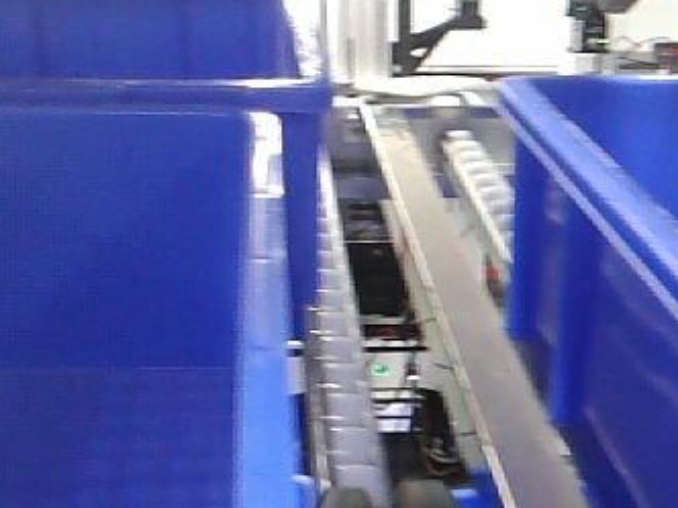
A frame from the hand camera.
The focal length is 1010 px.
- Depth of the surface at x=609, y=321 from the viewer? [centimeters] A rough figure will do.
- 47cm
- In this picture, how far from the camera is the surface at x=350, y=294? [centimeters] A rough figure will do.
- 74cm
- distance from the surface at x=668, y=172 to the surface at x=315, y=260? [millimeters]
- 222mm
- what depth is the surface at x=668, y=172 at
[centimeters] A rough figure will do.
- 61cm
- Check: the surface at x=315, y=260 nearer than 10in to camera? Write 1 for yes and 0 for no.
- 0
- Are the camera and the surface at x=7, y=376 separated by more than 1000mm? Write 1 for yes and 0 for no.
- 0
